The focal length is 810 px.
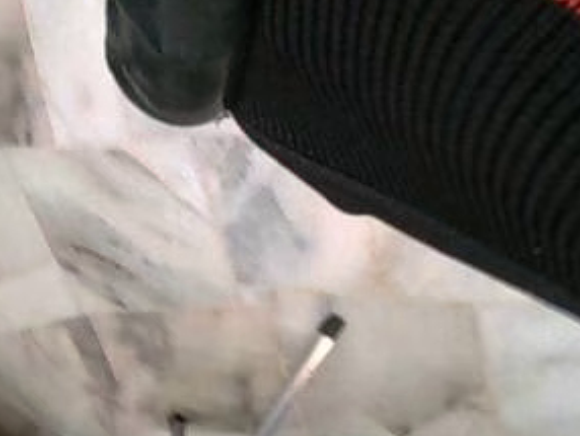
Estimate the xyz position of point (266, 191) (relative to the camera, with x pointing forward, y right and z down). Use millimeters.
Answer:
(1004, -30, -33)

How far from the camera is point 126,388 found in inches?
55.23

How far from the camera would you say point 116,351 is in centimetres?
133.6

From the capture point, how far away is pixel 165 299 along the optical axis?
1.206m

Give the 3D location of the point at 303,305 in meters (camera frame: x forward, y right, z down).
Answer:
(1.123, 0.016, 0.119)

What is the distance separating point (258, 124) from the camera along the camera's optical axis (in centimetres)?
8.8

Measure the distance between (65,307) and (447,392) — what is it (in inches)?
23.77

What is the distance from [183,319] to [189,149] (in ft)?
1.096

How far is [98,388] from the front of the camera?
1.431m

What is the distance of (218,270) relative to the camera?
113.0cm

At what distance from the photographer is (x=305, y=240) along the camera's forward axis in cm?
104.1

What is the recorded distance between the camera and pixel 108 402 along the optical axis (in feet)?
4.766

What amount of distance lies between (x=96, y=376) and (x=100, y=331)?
0.137 metres

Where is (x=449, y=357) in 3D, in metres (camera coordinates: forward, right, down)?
(1.105, 0.208, 0.184)

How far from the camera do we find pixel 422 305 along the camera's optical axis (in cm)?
105.4
